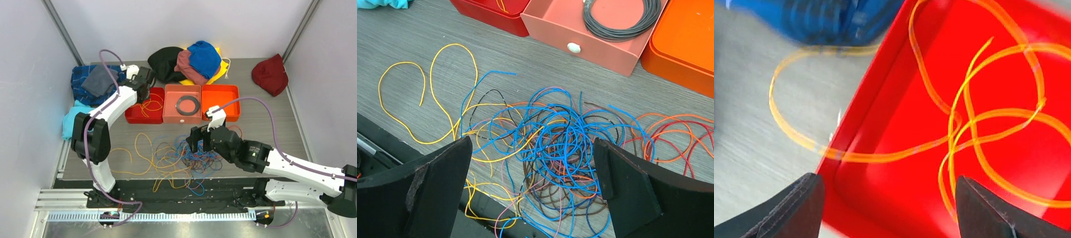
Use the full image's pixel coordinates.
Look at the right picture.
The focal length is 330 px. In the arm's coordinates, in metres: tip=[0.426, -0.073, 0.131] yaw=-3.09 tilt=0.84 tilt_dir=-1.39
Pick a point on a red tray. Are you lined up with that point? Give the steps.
Red tray: at (878, 235)
Going straight down, the gripper lands at: (910, 160)
Error right in the picture ≈ -0.022 m
Error up in the picture ≈ -0.054 m
Picture right, in the arm's axes = (cos(yaw), sin(yaw)) = (cos(-3.09), sin(-3.09)) = (-0.999, -0.052)
Picture up, in the arm's axes = (-sin(yaw), cos(yaw)) = (0.052, -0.999)
Move = error right × picture right + error up × picture up = -0.022 × (-0.999, -0.052) + (-0.054) × (0.052, -0.999) = (0.019, 0.055) m
New position = tip + move = (0.426, -0.073) + (0.019, 0.055) = (0.445, -0.018) m
Distance to move = √(0.019² + 0.055²) = 0.058 m
Lined up (within 0.02 m)? 0.058 ≥ 0.02, so no
